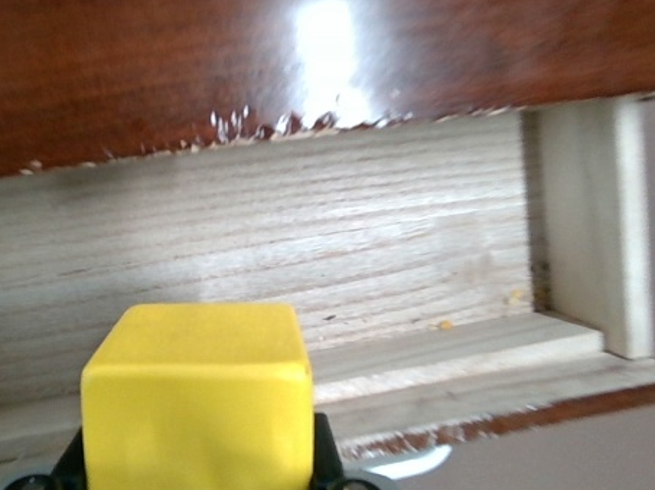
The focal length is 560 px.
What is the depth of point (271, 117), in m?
0.169
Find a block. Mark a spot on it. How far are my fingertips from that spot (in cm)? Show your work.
Where the fingertips would meet: pixel (212, 443), depth ≈ 16.4 cm
Block: pixel (195, 433), depth ≈ 12.7 cm
Forward = object depth − fingertip depth = 12.7 − 16.4 = -3.7 cm
Right of the fingertips ≈ -0.1 cm
Down from the fingertips ≈ -1.6 cm
Straight-line distance = √(forward² + right² + down²) = √((-3.7)² + (-0.1)² + (-1.6)²) = 4.0 cm
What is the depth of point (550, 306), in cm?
27.9
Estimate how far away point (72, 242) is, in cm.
25.3
